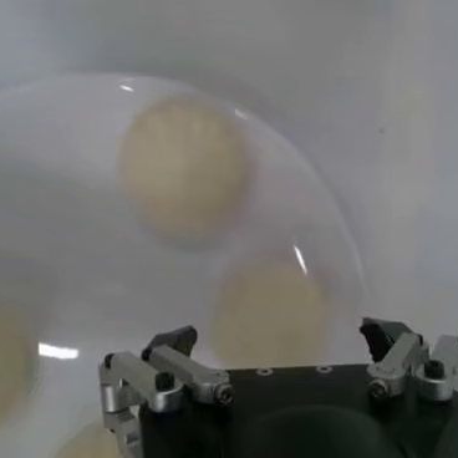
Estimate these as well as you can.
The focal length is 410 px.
> width of the bun @ (182,164)?
1: 3.3 inches 2: 1.7 inches 3: 6.6 inches
1: 3.3 inches
> What's the 3D distance the plate @ (6,199) to the bun @ (182,164)?
1: 2.0 inches 2: 0.9 inches 3: 0.4 inches 4: 4.3 inches
4: 4.3 inches
> From the camera, how far is the plate @ (6,199)?
1: 9.7 inches 2: 13.7 inches 3: 6.9 inches 4: 19.3 inches
1: 9.7 inches
